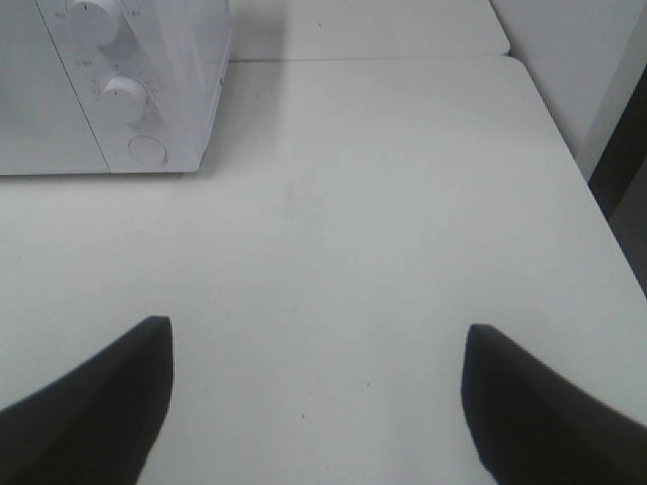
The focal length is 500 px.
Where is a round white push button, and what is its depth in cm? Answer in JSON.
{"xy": [147, 151], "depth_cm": 50.7}
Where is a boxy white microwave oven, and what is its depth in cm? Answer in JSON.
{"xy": [111, 83], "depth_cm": 44.4}
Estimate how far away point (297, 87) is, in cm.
65.0
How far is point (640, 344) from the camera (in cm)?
39.6
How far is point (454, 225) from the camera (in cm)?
48.4
